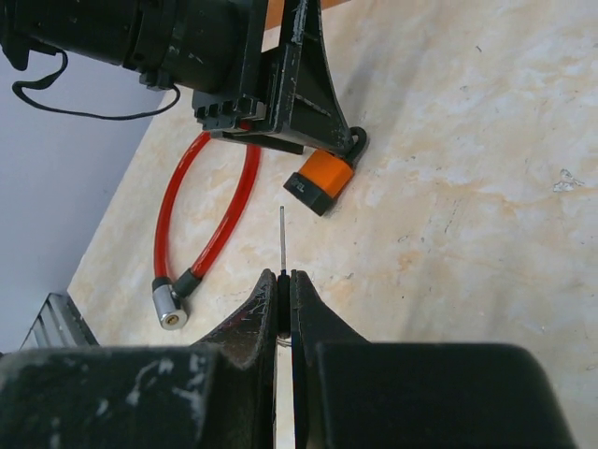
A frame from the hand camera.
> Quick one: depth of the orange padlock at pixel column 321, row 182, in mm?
I'd estimate 266 mm.
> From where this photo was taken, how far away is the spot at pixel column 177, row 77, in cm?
21.2 cm or so.
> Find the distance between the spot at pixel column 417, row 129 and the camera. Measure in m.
Roughly 0.252 m.
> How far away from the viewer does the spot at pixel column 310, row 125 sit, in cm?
24.3 cm, roughly.
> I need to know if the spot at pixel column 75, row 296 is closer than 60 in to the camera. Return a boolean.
True
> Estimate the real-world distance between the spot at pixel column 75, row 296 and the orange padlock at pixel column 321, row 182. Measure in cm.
Best guess: 51.2 cm.
